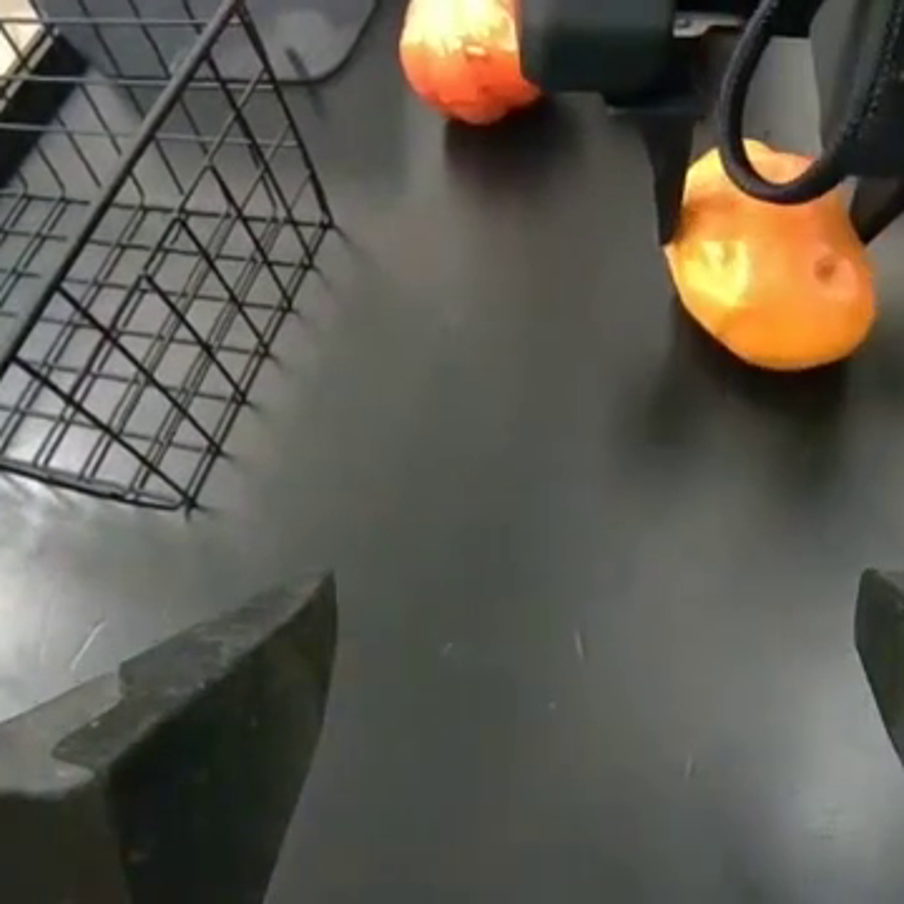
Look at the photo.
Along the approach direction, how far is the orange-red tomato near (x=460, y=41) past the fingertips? ~30.6 cm
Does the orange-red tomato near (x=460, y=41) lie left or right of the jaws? Left
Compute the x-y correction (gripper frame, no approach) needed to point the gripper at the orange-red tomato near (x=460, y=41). Left 4.1 cm, then up 10.7 cm
